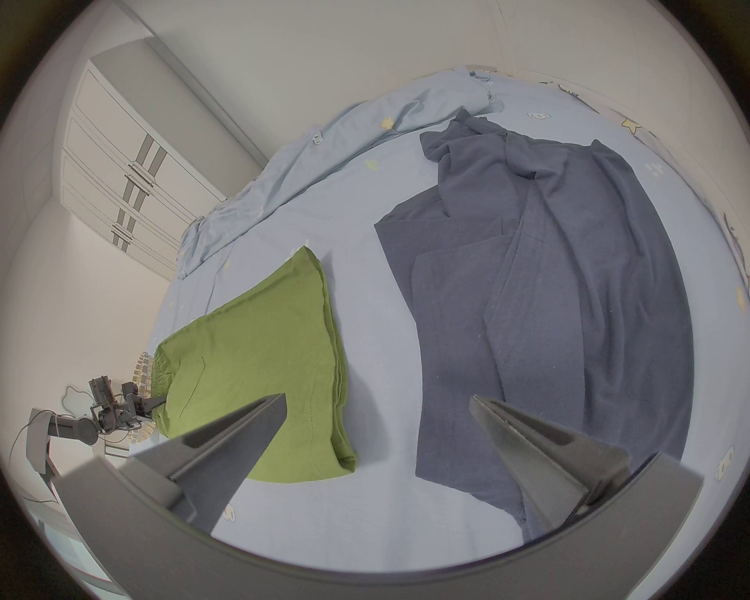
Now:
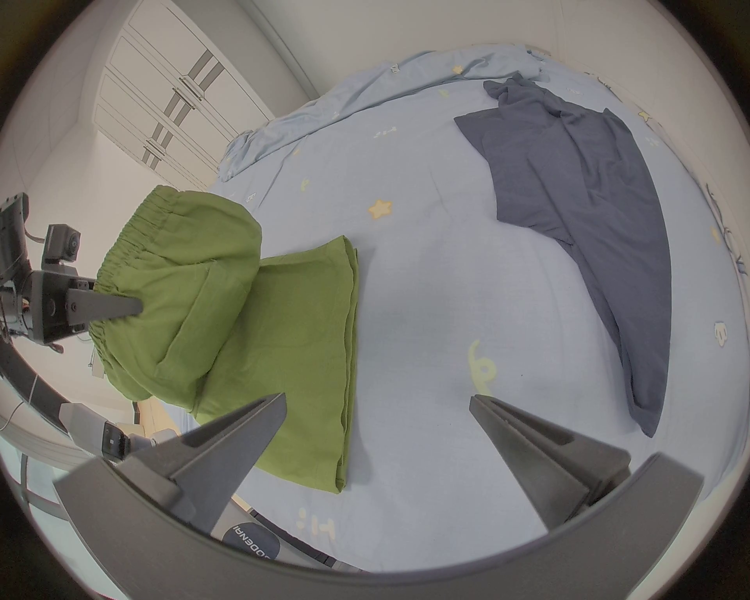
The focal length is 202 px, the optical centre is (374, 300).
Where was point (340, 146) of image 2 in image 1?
[257, 270]
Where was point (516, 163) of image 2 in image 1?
[463, 337]
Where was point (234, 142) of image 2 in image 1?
[188, 231]
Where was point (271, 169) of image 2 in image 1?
[208, 284]
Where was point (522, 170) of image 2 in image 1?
[472, 357]
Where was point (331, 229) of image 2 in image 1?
hidden
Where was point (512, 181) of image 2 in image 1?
[451, 388]
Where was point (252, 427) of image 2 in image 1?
on the gripper
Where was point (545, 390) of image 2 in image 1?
out of view
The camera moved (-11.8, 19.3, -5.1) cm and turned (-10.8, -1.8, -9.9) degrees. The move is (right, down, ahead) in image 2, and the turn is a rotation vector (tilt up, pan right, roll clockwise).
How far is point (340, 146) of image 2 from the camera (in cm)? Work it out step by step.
Same point in image 1: (257, 270)
Lens distortion: too large to triangulate
Depth by eye ~ 39.6 cm
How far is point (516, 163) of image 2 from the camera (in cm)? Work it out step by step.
Same point in image 1: (463, 337)
Lens distortion: too large to triangulate
Depth by eye ~ 20.1 cm
